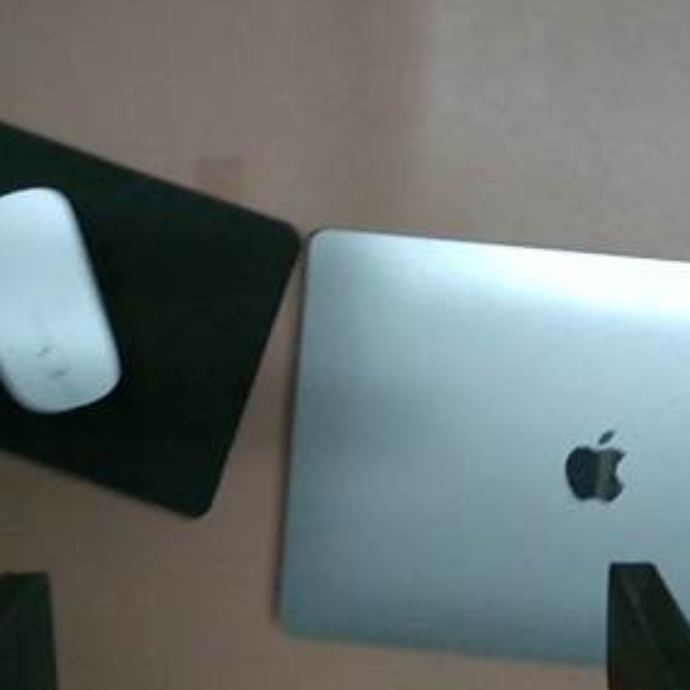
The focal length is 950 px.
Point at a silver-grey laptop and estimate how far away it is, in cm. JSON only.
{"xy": [525, 415], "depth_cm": 47.4}
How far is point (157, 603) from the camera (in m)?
0.49
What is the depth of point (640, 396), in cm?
47.2
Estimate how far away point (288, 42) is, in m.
0.47
